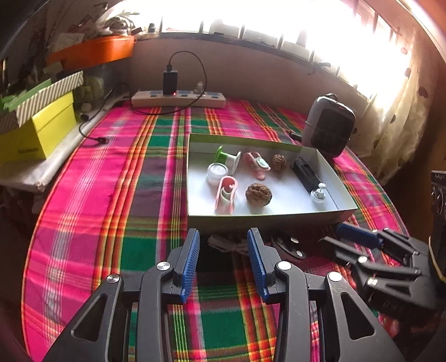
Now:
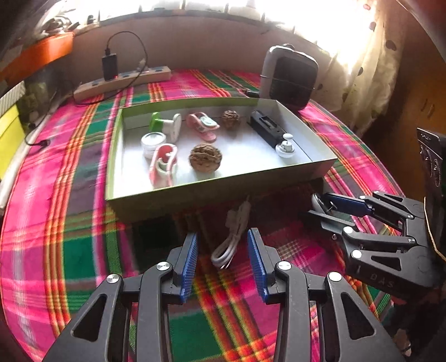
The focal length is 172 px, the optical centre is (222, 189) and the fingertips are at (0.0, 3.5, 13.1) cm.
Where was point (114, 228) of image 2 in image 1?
[178, 236]
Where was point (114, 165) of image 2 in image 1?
[186, 185]
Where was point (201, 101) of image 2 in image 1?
[257, 142]
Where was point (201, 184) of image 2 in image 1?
[256, 217]
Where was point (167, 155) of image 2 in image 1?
[230, 187]
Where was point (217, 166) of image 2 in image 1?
[267, 203]
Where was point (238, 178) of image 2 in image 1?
[282, 217]
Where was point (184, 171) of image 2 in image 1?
[240, 202]
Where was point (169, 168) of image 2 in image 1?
[232, 198]
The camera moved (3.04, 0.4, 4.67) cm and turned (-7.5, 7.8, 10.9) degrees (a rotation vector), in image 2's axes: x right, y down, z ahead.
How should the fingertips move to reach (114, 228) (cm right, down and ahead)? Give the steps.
Same point in image 1: (178, 236)
Lens distortion: too large to triangulate
Depth by eye ≈ 12.1 cm
Right of the camera ≈ -9.1 cm
Down from the camera ≈ 3.3 cm
From the fingertips = (right, down, depth) − fingertips = (-9.1, 3.3, 12.1) − (0.0, 3.5, 13.1) = (-9.1, -0.2, -1.0) cm
Between the fingers? no
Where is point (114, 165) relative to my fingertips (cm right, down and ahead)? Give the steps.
Same point in image 1: (186, 185)
Lens distortion: too large to triangulate
Depth by eye ≈ 12.7 cm
Right of the camera ≈ -9.4 cm
Down from the camera ≈ -2.1 cm
From the fingertips = (right, down, depth) − fingertips = (-9.4, -2.1, 12.7) − (0.0, 3.5, 13.1) = (-9.4, -5.6, -0.4) cm
Between the fingers? no
